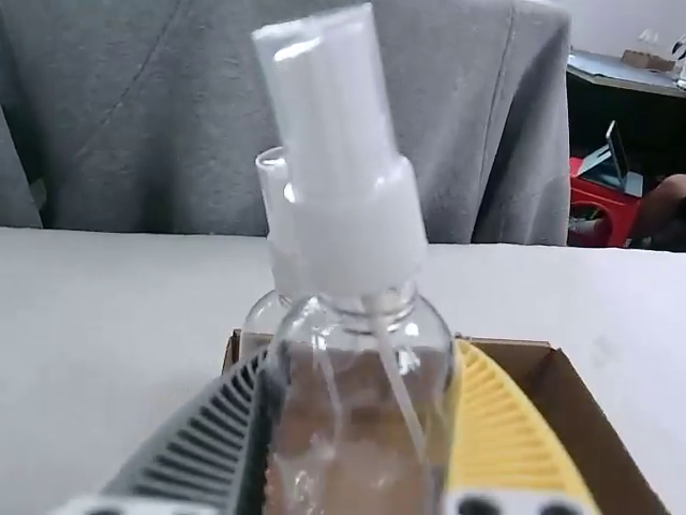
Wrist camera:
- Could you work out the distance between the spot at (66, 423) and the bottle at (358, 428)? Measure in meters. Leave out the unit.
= 0.198
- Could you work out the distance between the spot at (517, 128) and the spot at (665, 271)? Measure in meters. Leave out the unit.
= 0.211
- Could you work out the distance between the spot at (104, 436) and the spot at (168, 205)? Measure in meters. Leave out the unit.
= 0.217
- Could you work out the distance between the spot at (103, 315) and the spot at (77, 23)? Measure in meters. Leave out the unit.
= 0.202
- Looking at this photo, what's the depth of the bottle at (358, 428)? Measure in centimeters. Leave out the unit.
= 10.1
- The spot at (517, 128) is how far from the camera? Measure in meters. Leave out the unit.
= 0.391
